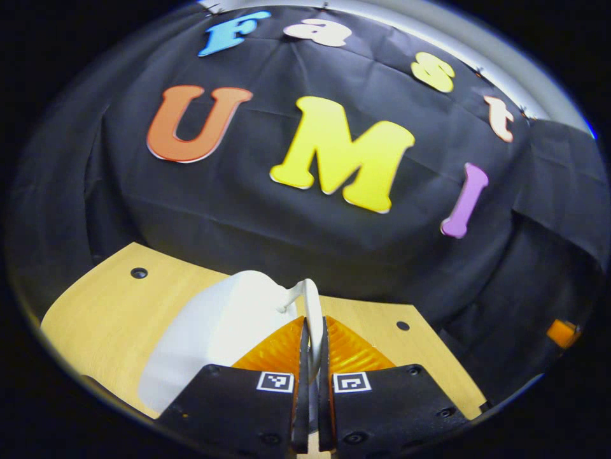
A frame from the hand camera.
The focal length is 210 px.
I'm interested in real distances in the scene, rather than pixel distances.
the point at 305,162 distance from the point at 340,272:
0.345 meters.
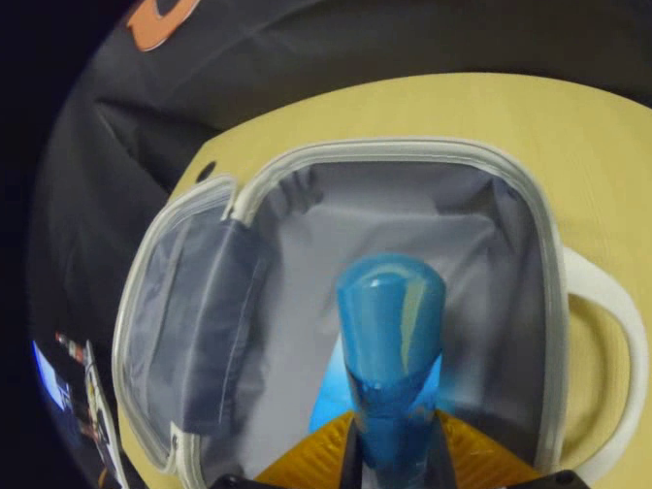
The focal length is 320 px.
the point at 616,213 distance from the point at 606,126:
0.174 meters.
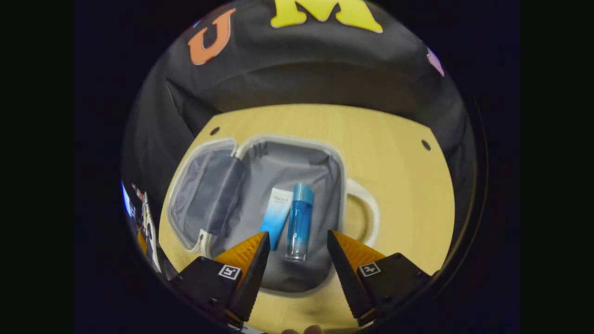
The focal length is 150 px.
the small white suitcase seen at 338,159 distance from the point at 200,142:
0.584 meters.
